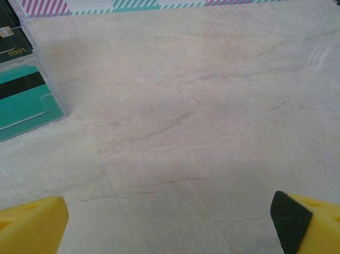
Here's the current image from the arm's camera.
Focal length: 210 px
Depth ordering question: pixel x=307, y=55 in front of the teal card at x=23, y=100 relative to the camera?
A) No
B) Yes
A)

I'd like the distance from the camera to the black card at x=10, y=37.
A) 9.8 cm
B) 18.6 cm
B)

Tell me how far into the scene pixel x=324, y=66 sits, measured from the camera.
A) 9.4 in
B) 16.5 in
A)

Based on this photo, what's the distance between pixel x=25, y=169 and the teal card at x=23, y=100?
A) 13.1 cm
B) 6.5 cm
B)

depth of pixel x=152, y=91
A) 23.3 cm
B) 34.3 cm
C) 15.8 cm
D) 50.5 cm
A)

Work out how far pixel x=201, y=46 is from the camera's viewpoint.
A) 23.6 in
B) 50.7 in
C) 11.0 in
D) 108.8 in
C)

